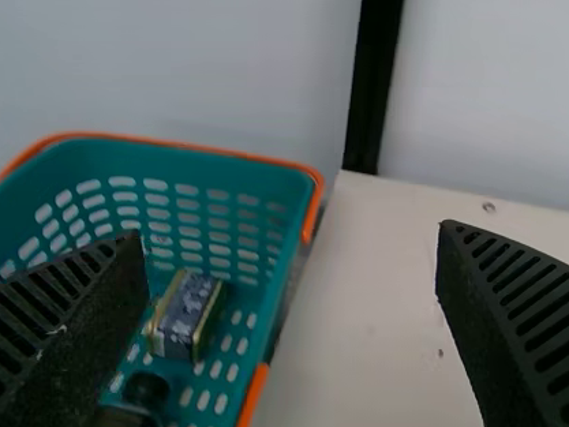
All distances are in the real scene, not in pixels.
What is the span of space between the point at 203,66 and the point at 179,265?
0.790ft

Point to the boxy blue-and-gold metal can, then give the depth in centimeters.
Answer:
[187,314], 55.8 centimeters

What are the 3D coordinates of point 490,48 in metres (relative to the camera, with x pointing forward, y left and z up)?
(0.535, -0.212, 0.170)

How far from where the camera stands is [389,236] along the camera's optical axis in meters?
0.526

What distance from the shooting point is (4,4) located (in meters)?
0.686

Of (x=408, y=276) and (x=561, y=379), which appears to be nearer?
(x=561, y=379)

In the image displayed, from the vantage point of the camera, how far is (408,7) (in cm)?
53.4

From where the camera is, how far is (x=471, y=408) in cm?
38.4

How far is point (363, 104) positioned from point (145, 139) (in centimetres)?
23.0

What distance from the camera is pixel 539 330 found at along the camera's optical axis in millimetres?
86

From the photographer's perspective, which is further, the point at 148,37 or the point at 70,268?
the point at 148,37

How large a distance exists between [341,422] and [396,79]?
374mm

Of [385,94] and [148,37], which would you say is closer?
[385,94]

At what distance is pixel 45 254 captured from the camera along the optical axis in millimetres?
524

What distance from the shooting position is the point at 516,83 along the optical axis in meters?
0.549

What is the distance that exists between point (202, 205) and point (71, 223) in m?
0.132

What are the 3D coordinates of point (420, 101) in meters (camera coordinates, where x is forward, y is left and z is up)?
(0.592, -0.154, 0.126)

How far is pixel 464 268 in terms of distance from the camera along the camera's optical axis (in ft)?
0.354
